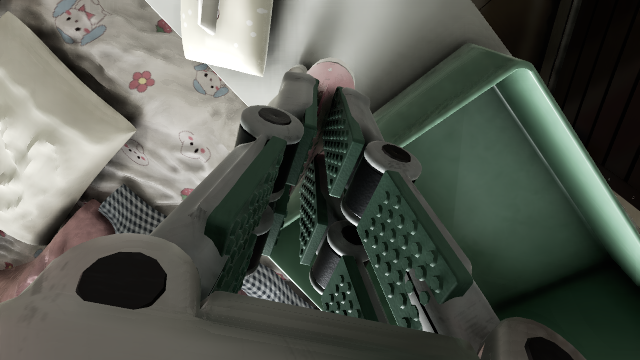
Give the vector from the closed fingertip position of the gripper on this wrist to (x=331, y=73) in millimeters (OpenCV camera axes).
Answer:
(10, -41, 31)

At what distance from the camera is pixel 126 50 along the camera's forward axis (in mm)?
835

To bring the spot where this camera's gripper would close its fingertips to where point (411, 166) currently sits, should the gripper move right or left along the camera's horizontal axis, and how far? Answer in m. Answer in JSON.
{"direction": "right", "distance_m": 0.028}

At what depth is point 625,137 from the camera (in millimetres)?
658

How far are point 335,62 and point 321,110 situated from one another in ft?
0.36

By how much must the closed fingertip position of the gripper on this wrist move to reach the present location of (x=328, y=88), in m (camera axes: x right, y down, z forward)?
(0.008, -0.025, -0.006)

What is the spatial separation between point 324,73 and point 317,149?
0.137ft

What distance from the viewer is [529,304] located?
550 mm

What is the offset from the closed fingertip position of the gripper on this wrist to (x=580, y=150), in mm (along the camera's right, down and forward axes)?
(211, -15, 145)

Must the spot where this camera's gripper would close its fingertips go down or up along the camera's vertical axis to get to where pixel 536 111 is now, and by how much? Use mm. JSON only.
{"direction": "up", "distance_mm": 56}

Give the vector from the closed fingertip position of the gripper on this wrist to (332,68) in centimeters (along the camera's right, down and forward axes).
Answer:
(1.1, -5.1, 5.2)

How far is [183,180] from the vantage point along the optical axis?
94.9cm

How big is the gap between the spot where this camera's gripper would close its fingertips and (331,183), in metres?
0.03

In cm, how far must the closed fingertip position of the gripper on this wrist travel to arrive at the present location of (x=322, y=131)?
1.3

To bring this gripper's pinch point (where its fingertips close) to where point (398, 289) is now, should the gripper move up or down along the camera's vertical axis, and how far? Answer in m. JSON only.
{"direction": "down", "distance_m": 0.031}

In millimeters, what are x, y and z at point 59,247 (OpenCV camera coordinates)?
(-677, 175, 896)

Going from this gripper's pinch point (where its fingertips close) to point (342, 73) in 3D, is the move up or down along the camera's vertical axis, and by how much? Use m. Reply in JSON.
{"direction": "up", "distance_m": 0.048}

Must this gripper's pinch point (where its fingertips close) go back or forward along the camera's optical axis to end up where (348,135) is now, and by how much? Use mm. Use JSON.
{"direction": "back", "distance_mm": 30}

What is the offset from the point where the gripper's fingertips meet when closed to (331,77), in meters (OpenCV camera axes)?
(0.009, -0.035, 0.017)
